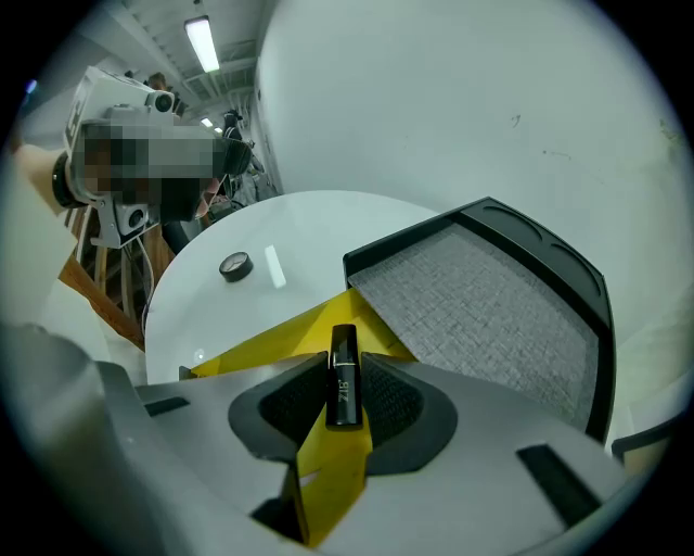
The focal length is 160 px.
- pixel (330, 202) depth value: 0.38 m
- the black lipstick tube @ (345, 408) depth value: 0.10 m
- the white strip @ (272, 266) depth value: 0.23 m
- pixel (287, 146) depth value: 1.21 m
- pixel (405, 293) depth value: 0.10 m
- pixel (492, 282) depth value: 0.10 m
